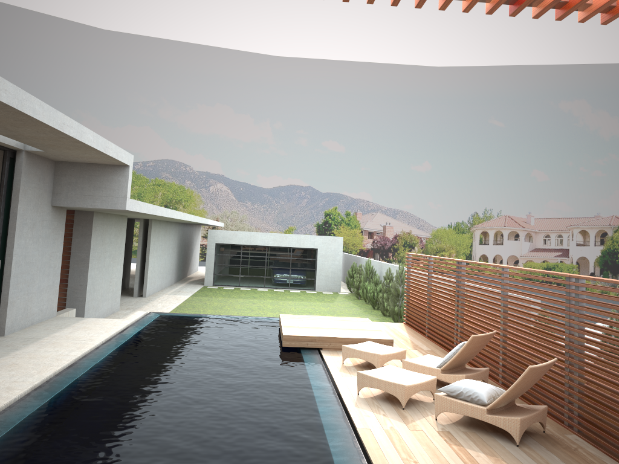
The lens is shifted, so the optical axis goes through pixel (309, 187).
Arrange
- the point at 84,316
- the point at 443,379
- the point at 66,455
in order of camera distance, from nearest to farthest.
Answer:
the point at 66,455
the point at 443,379
the point at 84,316

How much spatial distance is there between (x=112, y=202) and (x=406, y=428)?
7.66 metres

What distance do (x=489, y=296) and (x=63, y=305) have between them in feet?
34.7

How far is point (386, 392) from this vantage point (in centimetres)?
712

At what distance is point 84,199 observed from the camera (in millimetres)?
10961

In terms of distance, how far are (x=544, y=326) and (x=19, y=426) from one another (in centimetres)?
600

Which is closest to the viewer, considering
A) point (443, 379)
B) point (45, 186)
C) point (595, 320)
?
point (595, 320)

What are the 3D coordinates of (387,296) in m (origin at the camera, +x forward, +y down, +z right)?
(19.12, 3.93, 2.78)

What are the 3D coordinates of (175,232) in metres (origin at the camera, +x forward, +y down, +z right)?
(25.85, 2.21, -6.51)

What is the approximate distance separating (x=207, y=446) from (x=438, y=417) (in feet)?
9.01

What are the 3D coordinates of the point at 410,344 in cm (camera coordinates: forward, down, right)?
(1053, 311, 198)

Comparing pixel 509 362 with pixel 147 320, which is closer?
pixel 509 362

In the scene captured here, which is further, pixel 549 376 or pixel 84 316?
pixel 84 316

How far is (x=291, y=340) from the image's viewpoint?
31.2 feet

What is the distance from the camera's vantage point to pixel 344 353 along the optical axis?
28.1ft

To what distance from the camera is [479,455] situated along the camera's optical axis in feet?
16.9

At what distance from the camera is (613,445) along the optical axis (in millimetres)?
5305

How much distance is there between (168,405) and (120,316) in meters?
10.2

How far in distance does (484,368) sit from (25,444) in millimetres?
5789

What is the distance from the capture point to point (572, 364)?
6.15 meters

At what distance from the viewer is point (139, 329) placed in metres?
10.6

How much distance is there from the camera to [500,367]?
7.80 metres

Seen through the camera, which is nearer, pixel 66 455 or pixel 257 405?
pixel 66 455
